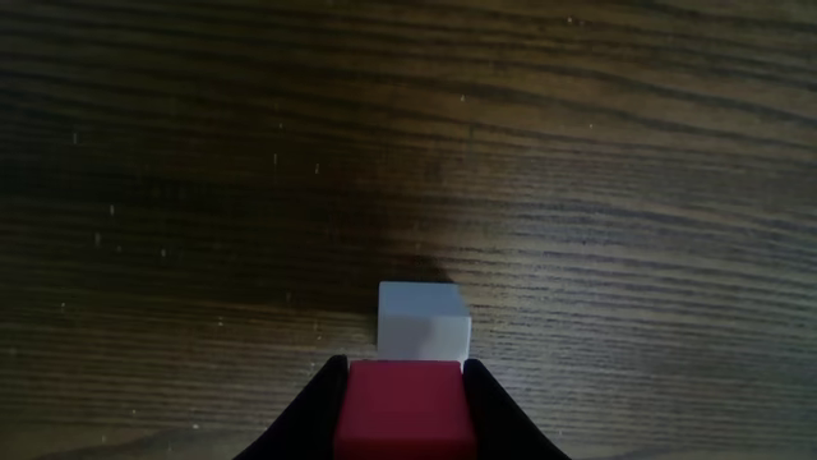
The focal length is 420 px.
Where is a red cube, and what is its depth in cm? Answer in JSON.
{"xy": [405, 412], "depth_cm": 7.6}
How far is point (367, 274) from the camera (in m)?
0.137
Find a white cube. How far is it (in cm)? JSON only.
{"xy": [424, 322], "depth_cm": 11.2}
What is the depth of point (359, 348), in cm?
14.3
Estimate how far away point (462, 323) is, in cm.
11.4
